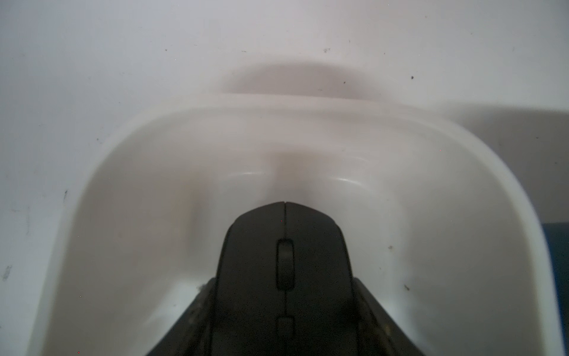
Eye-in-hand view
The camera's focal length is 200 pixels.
sideways and up-down gripper shift to the black mouse seen at <285, 246>: 0.1cm right / 2.8cm up
